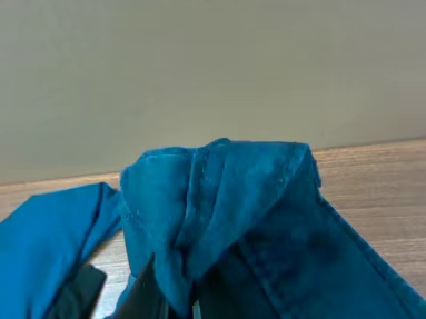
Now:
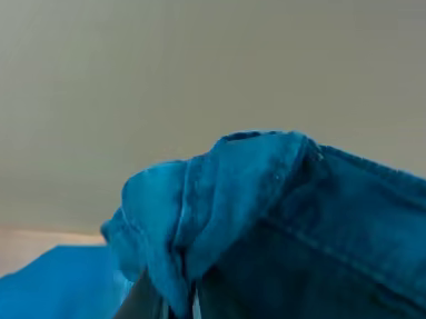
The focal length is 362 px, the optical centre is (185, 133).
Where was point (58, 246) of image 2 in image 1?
[33, 196]
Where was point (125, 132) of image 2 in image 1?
[46, 45]
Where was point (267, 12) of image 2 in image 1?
out of view
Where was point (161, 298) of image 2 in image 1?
on the gripper
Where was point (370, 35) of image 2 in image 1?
out of view
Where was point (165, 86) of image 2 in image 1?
out of view
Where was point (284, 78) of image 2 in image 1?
out of view
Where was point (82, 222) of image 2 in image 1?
[54, 165]
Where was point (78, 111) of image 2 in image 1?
out of view
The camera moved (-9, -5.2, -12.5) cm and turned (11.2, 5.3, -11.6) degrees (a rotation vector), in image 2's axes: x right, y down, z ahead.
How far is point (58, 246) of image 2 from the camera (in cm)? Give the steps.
Same point in image 1: (33, 196)
Lens distortion: small
Corrected for the turn = (33, 196) rotated by (-11.2, -5.3, 11.6) degrees = (-35, 237)
Parallax in x = -35 - 58 = -93 px
Pixels from centre = -35 - 185 = -220 px
Depth = (focal length × move right - pixels from centre × move ahead) / parallax = (362 × (-9) - (-220) × (-12.5)) / (-93) = (-3258 - 2750) / (-93) = -6008 / (-93) = 64.6 cm
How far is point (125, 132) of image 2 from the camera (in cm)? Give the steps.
Same point in image 1: (46, 45)
Lens distortion: small
Corrected for the turn = (46, 45) rotated by (-11.2, -5.3, 11.6) degrees = (26, 86)
Parallax in x = 26 - 125 = -99 px
Pixels from centre = 26 - 185 = -159 px
Depth = (focal length × move right - pixels from centre × move ahead) / parallax = (362 × (-9) - (-159) × (-12.5)) / (-99) = (-3258 - 1987.5) / (-99) = -5245.5 / (-99) = 53.0 cm
